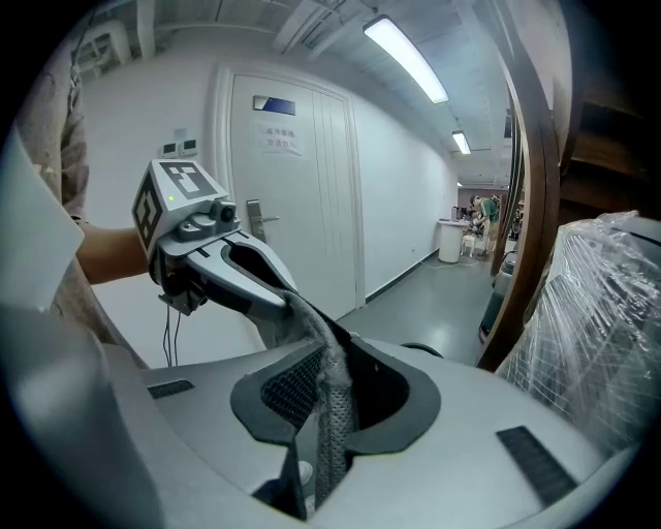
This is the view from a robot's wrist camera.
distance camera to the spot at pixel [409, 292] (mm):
1819
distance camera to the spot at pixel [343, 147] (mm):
1085
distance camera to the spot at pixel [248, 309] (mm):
117
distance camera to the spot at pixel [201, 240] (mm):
113
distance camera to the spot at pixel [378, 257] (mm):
1678
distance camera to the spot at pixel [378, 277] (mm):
1759
